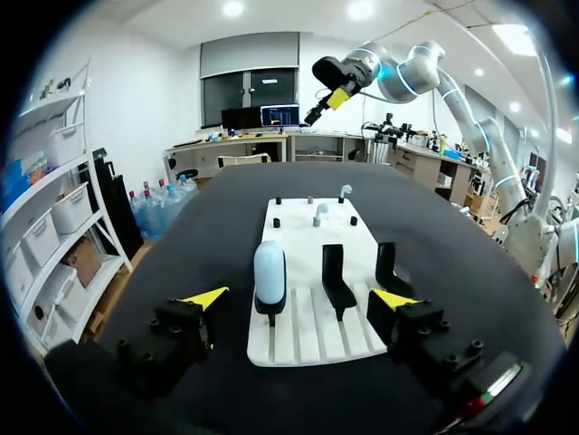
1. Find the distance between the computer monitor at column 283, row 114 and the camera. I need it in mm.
2350 mm
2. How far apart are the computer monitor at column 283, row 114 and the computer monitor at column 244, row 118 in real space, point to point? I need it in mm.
547 mm
